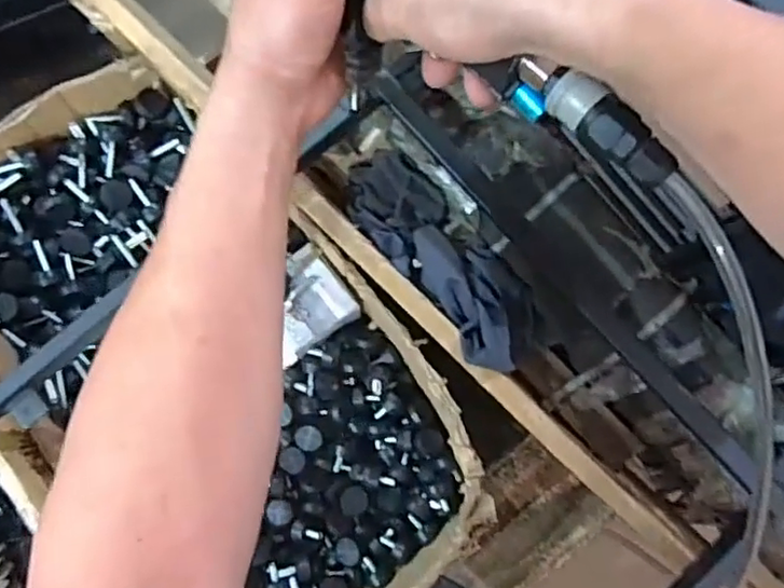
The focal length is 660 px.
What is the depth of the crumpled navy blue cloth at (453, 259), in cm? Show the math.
Edge pixels: (361, 160), (523, 354)
Physical size ≈ 23.0 cm
Size in the image = √((523 - 361)² + (354 - 160)²) = 253 px
Distance = focal length · physical size / size in the image = 660 · 23.0 / 253 = 60.0 cm
